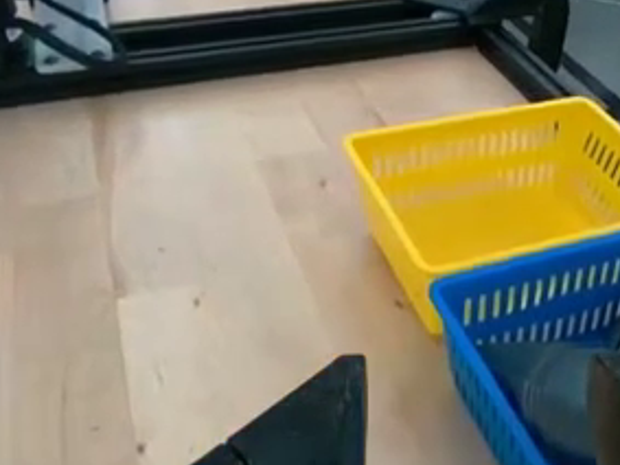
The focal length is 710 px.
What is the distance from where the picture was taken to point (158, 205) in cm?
42.6

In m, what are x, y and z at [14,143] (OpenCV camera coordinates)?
(-0.185, -0.056, 0.480)

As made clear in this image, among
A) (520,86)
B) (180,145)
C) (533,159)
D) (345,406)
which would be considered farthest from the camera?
(520,86)

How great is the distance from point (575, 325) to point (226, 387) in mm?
164

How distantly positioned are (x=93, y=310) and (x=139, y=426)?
0.253 feet

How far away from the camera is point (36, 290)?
0.37 meters

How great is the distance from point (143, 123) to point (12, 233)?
12.2 centimetres

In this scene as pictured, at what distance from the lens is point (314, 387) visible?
0.09 m

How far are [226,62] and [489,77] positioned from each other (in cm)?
19.8

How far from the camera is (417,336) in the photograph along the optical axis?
34.0 centimetres

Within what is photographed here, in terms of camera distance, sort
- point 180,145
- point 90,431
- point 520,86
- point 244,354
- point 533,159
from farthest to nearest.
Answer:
point 520,86
point 180,145
point 533,159
point 244,354
point 90,431

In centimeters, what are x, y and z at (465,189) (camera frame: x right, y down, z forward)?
(9.1, -2.5, 40.4)

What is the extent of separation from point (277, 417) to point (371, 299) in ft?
0.92

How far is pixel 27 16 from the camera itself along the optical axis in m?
0.53

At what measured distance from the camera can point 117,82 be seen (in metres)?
0.52

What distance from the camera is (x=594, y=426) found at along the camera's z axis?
98mm

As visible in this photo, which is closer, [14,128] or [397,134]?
[397,134]

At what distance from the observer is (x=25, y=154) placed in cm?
46.9

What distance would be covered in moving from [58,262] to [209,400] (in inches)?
5.02

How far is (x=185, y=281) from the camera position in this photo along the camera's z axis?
1.229 feet

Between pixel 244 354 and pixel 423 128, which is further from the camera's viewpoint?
pixel 423 128

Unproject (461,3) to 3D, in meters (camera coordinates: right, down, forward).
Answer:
(0.128, -0.191, 0.587)

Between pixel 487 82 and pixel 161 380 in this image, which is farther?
pixel 487 82
